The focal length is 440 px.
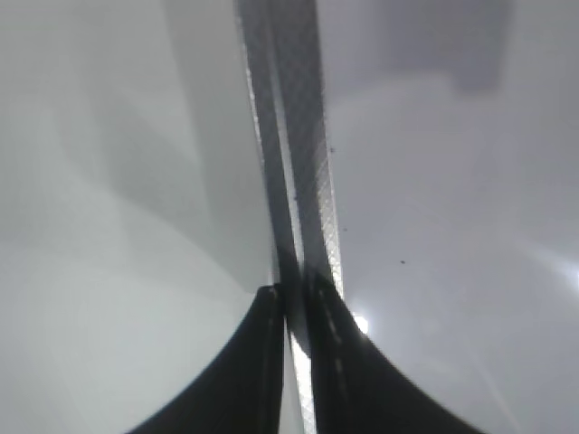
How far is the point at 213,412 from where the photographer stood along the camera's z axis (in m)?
0.07

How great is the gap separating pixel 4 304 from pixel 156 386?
2.50 inches

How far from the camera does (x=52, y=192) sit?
140 millimetres

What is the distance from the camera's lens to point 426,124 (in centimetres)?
14.3

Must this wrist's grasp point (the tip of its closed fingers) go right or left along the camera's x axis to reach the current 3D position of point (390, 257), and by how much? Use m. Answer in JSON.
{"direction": "right", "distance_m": 0.033}

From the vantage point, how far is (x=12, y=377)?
168 millimetres

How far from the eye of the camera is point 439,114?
0.14m

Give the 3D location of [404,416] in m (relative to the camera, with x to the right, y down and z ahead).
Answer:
(0.017, 0.031, 0.065)

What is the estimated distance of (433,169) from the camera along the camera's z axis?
146mm

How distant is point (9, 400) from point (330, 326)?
0.493 ft

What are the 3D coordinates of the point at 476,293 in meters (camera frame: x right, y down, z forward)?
(0.070, 0.034, 0.168)

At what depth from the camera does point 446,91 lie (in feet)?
0.45

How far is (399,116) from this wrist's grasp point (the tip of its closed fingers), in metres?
0.07

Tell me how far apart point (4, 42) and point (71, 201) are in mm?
48

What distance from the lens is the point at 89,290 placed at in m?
0.15

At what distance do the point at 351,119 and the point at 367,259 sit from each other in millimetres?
51

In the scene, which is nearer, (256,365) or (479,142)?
(256,365)

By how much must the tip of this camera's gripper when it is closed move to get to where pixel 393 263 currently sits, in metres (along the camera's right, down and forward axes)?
(0.035, -0.010, 0.039)

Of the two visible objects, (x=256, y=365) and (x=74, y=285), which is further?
(x=74, y=285)

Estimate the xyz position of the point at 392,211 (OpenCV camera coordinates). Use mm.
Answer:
(35, 3, 151)

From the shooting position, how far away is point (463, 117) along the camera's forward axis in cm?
14.0

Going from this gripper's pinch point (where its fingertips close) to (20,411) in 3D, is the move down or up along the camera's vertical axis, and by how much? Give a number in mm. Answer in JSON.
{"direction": "down", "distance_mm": 51}

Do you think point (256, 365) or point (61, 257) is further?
point (61, 257)

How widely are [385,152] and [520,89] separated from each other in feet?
0.15
